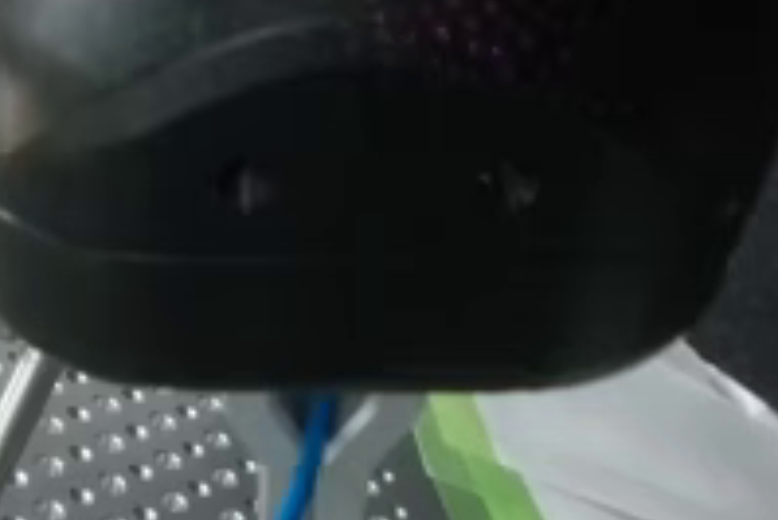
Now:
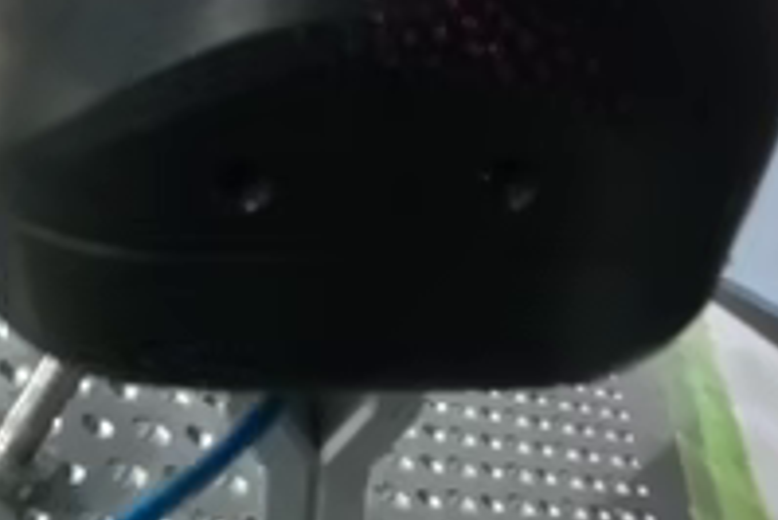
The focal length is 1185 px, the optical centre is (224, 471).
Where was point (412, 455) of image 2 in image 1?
[181, 489]
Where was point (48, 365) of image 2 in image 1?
out of view
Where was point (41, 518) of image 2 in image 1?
out of view
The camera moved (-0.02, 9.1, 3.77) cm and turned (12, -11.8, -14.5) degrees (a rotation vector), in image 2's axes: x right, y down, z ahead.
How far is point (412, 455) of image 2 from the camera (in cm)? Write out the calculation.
In image 1: (181, 489)
Lens distortion: small
Without the rotation = (181, 489) rotated by (-12, 11.8, 14.5) degrees = (392, 762)
Shift in y = 762 - 455 = 307 px
Pixels from centre = 762 - 471 = 291 px
Depth = (focal length * move down - pixels from centre * move ahead) / shift = (1185 * 9.1 - 291 * 3.77) / 307 = (10783.5 - 1097.07) / 307 = 9686.43 / 307 = 31.6 cm
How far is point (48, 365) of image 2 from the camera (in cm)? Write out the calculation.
In image 1: out of view, so can't triangulate
Depth by eye ≈ 20.1 cm
